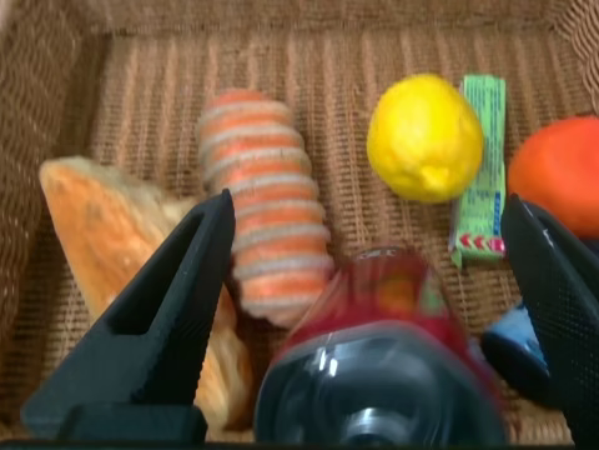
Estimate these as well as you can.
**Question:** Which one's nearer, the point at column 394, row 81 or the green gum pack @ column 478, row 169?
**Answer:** The green gum pack @ column 478, row 169

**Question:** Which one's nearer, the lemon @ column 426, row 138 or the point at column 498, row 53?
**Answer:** The lemon @ column 426, row 138

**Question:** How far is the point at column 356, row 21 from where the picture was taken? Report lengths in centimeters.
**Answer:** 31.7 centimeters

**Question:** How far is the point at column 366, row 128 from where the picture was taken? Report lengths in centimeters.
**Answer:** 28.6 centimeters

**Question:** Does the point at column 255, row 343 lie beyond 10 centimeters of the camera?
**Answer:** Yes

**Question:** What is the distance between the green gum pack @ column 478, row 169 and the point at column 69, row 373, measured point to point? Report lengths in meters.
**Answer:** 0.208 meters

